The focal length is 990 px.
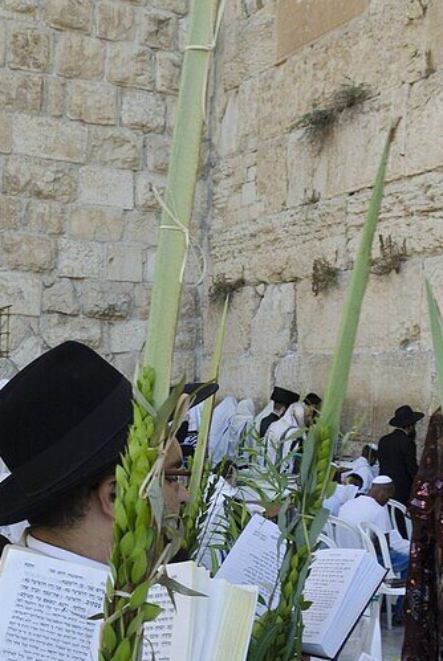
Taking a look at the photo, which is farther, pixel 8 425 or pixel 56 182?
pixel 56 182

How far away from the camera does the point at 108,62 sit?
964cm

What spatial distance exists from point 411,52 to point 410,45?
0.19ft

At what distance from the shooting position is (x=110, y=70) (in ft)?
31.7

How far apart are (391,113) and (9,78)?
3.54m

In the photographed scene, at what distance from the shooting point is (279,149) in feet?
30.4

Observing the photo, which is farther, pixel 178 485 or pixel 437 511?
pixel 437 511

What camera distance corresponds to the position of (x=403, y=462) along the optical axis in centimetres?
683

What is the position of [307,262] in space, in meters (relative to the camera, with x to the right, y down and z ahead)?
(0.73, -0.57, 8.79)

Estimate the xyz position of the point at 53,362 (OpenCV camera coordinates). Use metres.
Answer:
(-0.27, 0.05, 1.56)

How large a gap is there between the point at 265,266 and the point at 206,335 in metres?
1.24

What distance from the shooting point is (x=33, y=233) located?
9.27 meters

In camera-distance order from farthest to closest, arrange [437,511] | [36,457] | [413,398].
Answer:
[413,398]
[437,511]
[36,457]

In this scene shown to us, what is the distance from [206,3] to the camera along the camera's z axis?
0.78 meters

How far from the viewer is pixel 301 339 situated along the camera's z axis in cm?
883

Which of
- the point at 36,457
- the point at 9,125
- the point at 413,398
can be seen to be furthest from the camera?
the point at 9,125

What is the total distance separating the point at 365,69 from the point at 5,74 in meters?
3.24

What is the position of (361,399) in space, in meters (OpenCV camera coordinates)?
(1.14, 0.57, 8.17)

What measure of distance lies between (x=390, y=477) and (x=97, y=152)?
4.57 meters

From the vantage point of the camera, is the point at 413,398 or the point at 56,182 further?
the point at 56,182

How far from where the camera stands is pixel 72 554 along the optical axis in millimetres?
1403

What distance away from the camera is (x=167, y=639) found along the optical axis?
3.15ft

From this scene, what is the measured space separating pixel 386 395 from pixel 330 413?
677 centimetres
